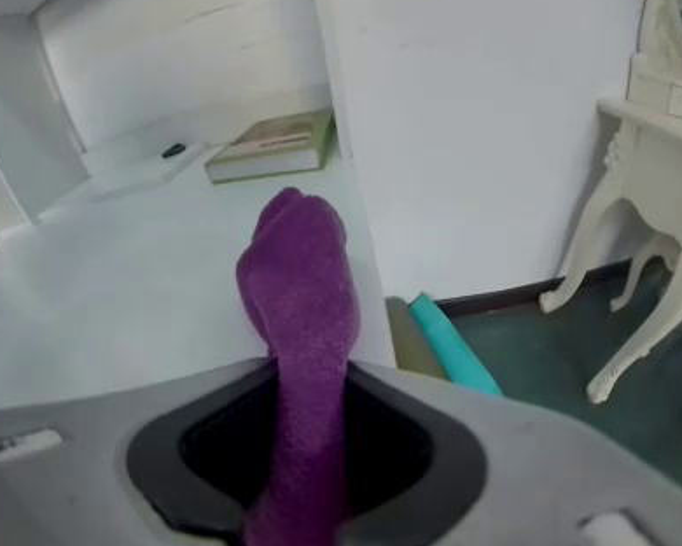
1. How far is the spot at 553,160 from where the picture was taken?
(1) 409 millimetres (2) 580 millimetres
2
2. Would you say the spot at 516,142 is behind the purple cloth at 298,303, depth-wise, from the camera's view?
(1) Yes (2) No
1
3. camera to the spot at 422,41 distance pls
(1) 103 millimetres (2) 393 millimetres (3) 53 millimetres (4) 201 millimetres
2
